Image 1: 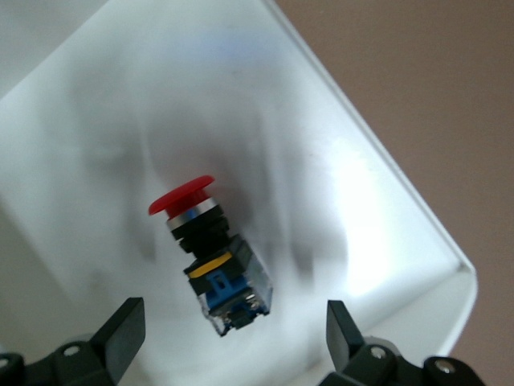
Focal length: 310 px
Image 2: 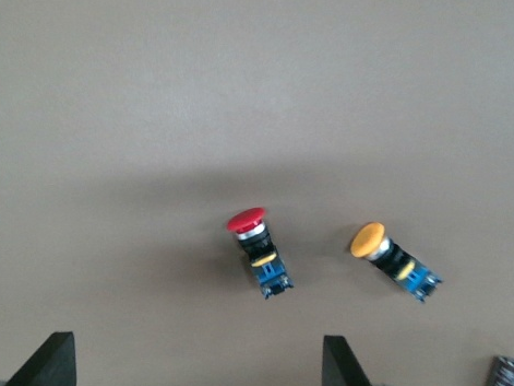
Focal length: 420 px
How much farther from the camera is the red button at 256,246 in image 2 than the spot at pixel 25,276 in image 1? 0.191m
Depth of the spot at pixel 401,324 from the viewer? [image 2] 0.434m
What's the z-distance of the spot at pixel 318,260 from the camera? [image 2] 0.418m
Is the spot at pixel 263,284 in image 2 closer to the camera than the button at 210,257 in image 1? no
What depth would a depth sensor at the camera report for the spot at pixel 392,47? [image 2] 0.393m
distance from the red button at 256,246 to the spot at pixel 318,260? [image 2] 0.071m
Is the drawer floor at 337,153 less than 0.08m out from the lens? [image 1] no
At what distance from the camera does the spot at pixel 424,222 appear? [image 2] 0.420m
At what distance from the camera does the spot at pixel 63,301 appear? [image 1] 0.196m
